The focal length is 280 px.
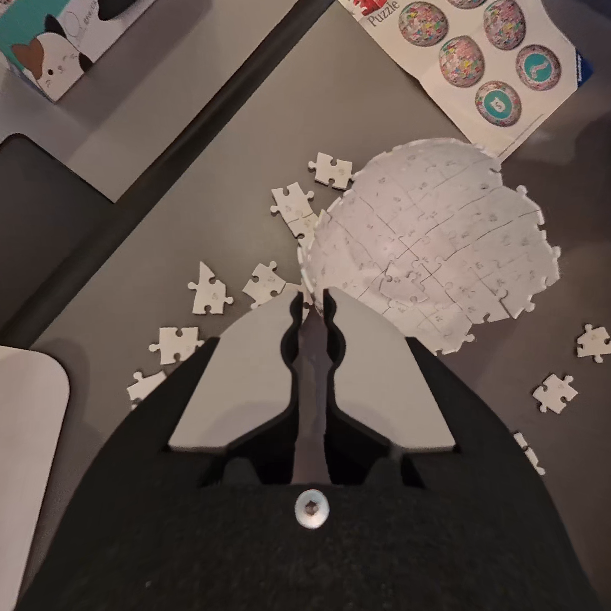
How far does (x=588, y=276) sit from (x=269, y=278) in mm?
286

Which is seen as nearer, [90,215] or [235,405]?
[235,405]

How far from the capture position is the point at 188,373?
8.2 centimetres

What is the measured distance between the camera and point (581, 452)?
0.23 meters

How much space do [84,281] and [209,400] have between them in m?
0.21

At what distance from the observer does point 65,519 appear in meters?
0.05

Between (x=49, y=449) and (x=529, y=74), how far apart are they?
512 mm

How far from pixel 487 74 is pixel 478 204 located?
182 millimetres

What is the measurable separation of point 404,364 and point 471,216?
14.7 cm

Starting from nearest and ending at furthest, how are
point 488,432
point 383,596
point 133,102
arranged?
point 383,596 → point 488,432 → point 133,102

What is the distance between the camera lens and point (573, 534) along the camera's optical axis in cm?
22.4

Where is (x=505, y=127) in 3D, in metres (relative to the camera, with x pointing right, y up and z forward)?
(0.182, 0.161, 0.254)

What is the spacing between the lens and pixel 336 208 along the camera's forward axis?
0.18 meters

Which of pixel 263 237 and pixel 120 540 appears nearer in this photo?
pixel 120 540

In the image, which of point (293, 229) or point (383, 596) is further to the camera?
point (293, 229)

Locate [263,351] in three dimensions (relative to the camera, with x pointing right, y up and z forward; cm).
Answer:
(-1.3, -1.5, 8.9)

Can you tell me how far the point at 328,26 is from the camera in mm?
255

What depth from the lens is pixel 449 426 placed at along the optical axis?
65mm

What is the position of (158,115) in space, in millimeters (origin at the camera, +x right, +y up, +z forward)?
(-120, 155, 241)

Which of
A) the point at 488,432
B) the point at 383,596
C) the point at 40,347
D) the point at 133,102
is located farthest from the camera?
the point at 133,102

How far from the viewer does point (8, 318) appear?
0.22 meters

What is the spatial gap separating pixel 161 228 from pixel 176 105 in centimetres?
10.5

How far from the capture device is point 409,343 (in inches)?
3.56
